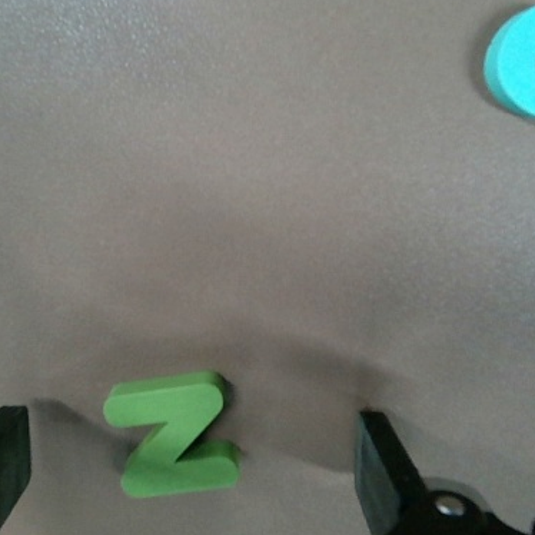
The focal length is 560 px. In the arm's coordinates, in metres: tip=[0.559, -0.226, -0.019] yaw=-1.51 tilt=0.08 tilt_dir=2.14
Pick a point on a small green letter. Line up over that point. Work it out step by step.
Small green letter: pixel (183, 404)
Where the gripper would land: (192, 437)
Offset right in the picture: about 0.001 m
Offset up in the picture: about 0.020 m
Picture right, in the arm's axes = (cos(yaw), sin(yaw)) = (cos(-1.51), sin(-1.51)) = (0.061, -0.998)
Picture up, in the arm's axes = (-sin(yaw), cos(yaw)) = (0.998, 0.061)
Move = offset right * picture right + offset up * picture up = 0.001 * (0.061, -0.998) + 0.020 * (0.998, 0.061) = (0.020, 0.000) m
Goal = tip + move = (0.559, -0.226) + (0.020, 0.000) = (0.579, -0.226) m
Length of the move = sqrt(0.020^2 + 0.000^2) = 0.02000 m
Lined up already (within 0.02 m)? 0.02000 >= 0.02, so no
